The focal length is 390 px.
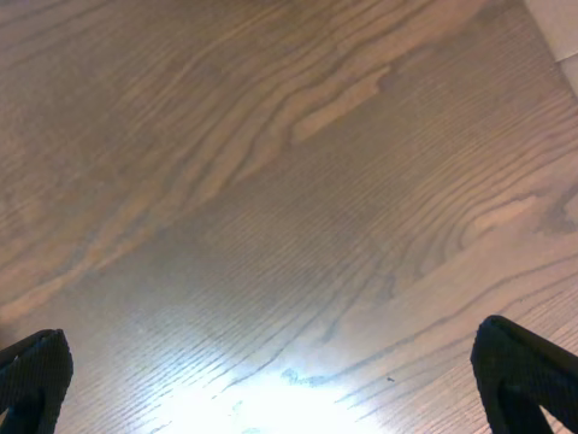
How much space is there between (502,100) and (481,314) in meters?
0.216

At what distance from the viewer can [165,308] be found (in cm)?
36.2

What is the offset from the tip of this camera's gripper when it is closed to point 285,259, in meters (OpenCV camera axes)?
(0.004, 0.007, 0.284)

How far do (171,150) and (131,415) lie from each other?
0.254 metres

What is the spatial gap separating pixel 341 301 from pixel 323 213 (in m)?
0.088

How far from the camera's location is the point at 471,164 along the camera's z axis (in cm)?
40.5

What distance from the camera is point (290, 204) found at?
1.239 feet

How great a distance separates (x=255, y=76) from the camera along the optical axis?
369 mm

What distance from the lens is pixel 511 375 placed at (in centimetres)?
7.3

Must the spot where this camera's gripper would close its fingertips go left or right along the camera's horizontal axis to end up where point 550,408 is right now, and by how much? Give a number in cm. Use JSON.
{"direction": "right", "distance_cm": 4.9}

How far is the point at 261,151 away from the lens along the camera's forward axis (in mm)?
372

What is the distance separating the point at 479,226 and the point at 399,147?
0.115m

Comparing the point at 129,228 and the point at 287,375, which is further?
the point at 287,375

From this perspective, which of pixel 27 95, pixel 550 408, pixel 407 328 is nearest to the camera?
pixel 550 408

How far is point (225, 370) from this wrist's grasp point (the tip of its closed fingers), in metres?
0.305

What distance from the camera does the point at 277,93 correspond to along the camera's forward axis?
37.2 centimetres

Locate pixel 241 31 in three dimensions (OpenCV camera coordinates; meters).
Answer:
(-0.045, -0.175, 0.365)

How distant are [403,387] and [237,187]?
0.851ft

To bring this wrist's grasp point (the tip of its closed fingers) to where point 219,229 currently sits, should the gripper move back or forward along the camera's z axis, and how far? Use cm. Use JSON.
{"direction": "forward", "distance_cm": 27.3}

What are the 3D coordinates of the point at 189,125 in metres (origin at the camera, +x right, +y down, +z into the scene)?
(-0.094, -0.085, 0.360)

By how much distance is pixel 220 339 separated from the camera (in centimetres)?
37.1

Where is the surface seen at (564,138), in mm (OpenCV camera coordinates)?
(280, -81, 420)

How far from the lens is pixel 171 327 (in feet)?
1.192

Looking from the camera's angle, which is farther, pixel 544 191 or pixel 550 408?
pixel 544 191

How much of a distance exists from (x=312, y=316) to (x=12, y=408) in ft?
1.104

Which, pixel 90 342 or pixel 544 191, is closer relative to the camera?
pixel 90 342

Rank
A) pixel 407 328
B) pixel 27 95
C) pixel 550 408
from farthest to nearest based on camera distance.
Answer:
pixel 407 328, pixel 27 95, pixel 550 408
